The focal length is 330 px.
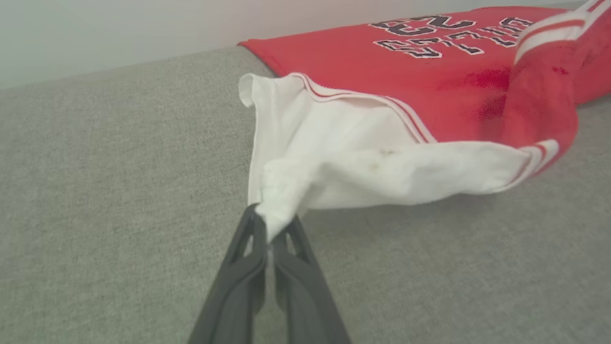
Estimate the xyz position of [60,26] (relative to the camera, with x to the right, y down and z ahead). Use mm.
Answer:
(-313, -187, 404)

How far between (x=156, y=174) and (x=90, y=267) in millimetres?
62

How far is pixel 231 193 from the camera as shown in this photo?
0.180 m

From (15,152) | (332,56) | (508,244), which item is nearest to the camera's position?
(508,244)

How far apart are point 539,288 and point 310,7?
1.540 feet

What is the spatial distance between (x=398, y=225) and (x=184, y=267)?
10.6 centimetres

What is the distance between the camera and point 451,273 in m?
0.154

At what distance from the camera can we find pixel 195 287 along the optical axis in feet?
0.468

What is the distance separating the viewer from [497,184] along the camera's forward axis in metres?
0.137

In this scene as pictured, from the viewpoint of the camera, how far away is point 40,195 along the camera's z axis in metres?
0.177

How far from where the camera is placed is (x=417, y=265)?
0.156 m

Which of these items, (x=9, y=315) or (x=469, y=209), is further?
(x=469, y=209)

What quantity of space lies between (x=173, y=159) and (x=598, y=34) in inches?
10.82

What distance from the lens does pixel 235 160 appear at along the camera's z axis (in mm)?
198

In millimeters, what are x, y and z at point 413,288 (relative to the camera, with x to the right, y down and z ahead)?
(48, 52, 148)

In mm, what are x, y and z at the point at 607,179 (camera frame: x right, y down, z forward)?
(177, 4, 199)

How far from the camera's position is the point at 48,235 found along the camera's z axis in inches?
6.24

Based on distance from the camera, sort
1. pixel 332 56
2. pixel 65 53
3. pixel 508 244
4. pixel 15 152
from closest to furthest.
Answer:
1. pixel 508 244
2. pixel 15 152
3. pixel 332 56
4. pixel 65 53

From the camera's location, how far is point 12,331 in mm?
126

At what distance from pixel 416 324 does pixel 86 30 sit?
0.500 meters

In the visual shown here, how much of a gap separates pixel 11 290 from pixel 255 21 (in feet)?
1.468

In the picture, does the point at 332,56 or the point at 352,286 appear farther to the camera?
the point at 332,56

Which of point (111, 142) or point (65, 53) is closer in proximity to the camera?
point (111, 142)
